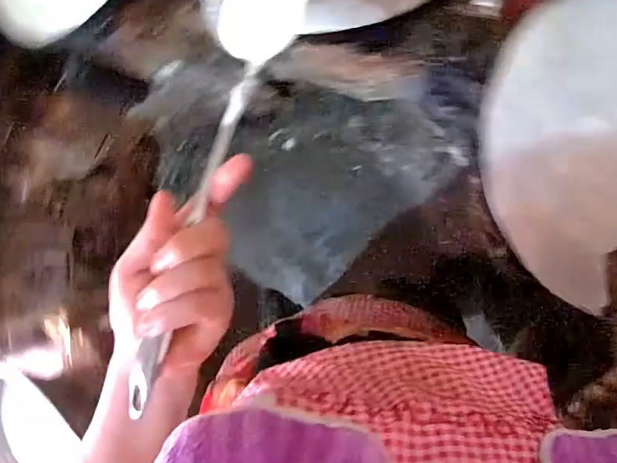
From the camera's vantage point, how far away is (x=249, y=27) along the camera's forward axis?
0.357m

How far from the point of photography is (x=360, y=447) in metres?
0.233

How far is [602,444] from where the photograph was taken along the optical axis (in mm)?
271

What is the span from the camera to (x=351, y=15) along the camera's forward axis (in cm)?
51.8

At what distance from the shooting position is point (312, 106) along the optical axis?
1352mm

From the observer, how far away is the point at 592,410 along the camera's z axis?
0.553 meters

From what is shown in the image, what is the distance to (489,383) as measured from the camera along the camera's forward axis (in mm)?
353

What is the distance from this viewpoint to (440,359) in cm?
38.2

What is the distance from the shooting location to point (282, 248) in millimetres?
1425

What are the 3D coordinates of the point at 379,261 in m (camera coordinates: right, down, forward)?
(0.200, 0.085, 1.339)
